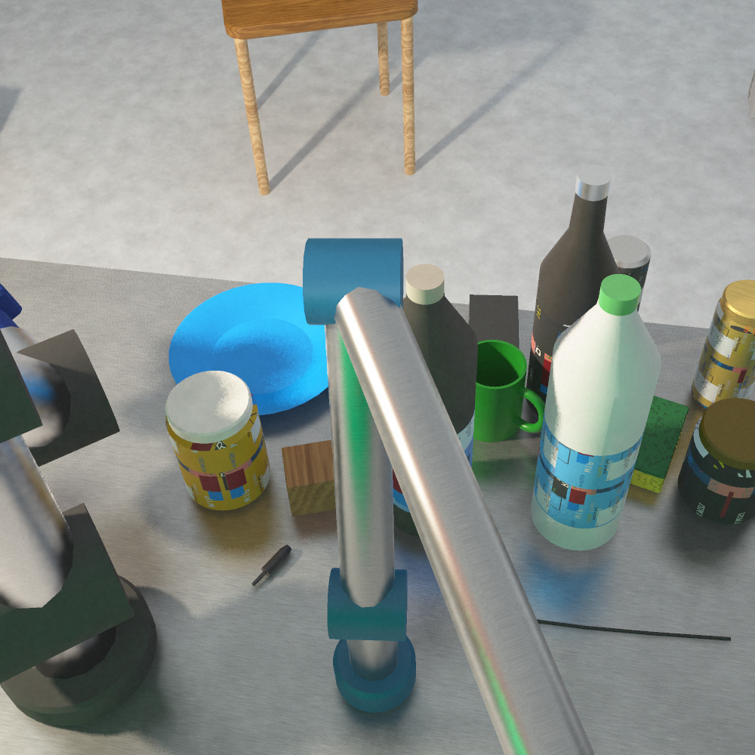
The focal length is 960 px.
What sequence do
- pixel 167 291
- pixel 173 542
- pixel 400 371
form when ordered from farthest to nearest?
pixel 167 291 → pixel 173 542 → pixel 400 371

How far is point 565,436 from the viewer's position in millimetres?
818

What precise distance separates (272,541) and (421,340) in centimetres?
30.7

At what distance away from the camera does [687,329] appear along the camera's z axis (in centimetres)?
112.3

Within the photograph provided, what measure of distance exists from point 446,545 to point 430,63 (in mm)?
2538

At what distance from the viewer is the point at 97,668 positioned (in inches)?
32.96

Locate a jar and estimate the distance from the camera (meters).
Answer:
(217,439), 0.896 meters

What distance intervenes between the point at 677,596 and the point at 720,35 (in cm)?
244.1

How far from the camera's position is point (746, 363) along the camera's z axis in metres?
0.971

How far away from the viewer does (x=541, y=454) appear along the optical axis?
87.8 centimetres

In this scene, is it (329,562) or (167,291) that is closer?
(329,562)

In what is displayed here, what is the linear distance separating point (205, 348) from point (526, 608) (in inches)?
27.70

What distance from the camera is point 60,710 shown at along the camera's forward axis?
81.6 cm

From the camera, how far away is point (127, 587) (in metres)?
0.889

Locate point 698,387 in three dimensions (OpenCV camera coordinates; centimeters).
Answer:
(34.7, 1.1, 103.1)

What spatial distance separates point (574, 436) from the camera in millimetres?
810

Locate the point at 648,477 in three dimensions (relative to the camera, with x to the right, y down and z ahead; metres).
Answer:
(0.273, 0.101, 0.961)

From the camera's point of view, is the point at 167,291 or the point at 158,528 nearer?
the point at 158,528

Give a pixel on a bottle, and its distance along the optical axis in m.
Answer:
(594, 419), 0.783 m
